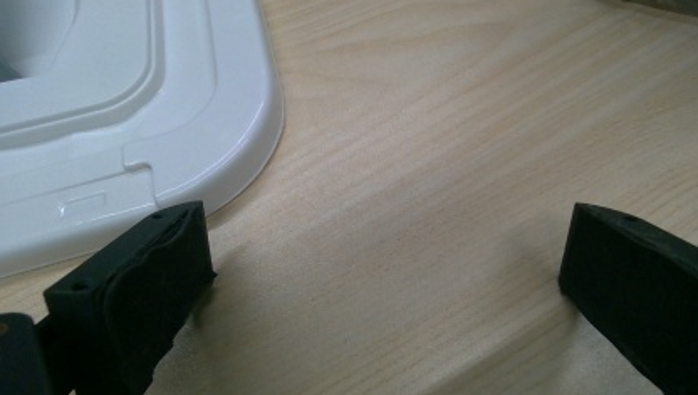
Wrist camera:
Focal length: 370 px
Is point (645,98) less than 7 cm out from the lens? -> Nope.
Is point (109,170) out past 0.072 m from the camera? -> Yep.
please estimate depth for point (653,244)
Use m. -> About 0.064 m from the camera.
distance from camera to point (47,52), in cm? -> 12.5 cm.
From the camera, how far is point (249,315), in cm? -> Roughly 9.5 cm from the viewpoint.
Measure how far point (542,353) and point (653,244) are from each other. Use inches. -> About 1.6 in.
